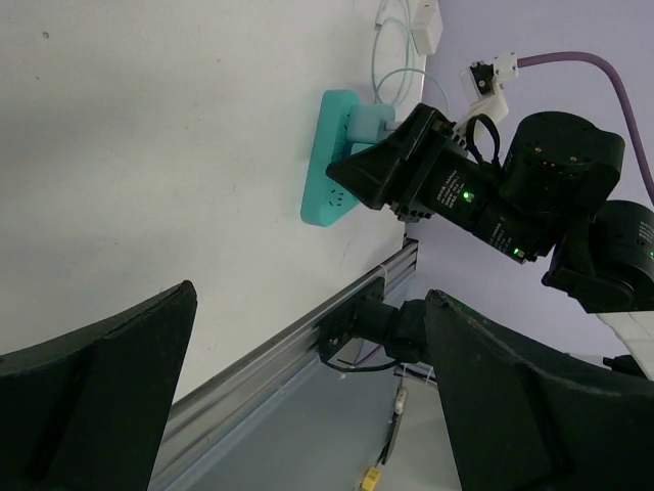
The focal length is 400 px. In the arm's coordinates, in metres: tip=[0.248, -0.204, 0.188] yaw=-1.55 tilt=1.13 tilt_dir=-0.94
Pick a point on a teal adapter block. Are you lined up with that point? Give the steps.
Teal adapter block: at (351, 127)
Where the gripper would land if lowered straight down: (56, 225)
Error right in the image ≈ 0.285 m
Error up in the image ≈ 0.047 m
Image right, in the arm's axes = (cos(yaw), sin(yaw)) = (cos(-1.55), sin(-1.55)) = (0.021, -1.000)
Image up, in the arm's axes = (-sin(yaw), cos(yaw)) = (1.000, 0.021)
Move = error right * image right + error up * image up = 0.285 * (0.021, -1.000) + 0.047 * (1.000, 0.021) = (0.053, -0.284) m
Target = tip + move = (0.248, -0.204) + (0.053, -0.284) = (0.301, -0.488) m
Distance to move = sqrt(0.053^2 + (-0.284)^2) = 0.289 m
Lined up (within 0.02 m)? 0.289 >= 0.02, so no
